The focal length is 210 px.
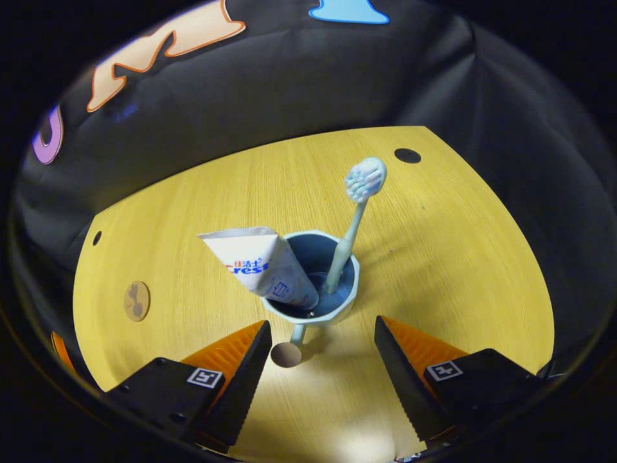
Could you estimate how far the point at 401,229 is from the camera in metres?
0.26

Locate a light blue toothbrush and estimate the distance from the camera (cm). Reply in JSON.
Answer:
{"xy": [344, 249], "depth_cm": 14.1}

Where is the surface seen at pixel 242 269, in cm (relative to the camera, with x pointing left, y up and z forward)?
(3.2, -2.0, 9.4)

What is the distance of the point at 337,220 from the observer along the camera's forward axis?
28.3 cm

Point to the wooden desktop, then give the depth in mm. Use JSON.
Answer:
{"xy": [461, 258], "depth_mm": 221}

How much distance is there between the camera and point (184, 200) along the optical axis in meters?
0.35

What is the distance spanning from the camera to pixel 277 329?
20.7 cm

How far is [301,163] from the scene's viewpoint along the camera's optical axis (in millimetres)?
370

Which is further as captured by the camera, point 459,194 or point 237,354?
point 459,194

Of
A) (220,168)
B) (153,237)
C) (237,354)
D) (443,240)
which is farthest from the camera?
(220,168)

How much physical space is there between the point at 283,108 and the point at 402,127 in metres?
0.30

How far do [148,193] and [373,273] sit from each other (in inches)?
21.42

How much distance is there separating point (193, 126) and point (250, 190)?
254 mm

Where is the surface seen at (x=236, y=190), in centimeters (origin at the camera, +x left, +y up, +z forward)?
(13.0, 8.3, 34.7)

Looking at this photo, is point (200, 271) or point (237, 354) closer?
point (237, 354)

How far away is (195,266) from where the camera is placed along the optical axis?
0.874 ft

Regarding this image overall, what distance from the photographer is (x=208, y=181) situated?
378 mm

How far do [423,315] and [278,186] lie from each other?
30.4cm

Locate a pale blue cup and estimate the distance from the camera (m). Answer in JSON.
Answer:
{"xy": [320, 308], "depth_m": 0.209}

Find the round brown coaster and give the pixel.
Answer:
[136,300]

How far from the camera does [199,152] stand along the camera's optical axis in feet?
1.39

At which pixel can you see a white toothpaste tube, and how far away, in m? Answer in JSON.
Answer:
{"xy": [261, 265], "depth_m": 0.093}
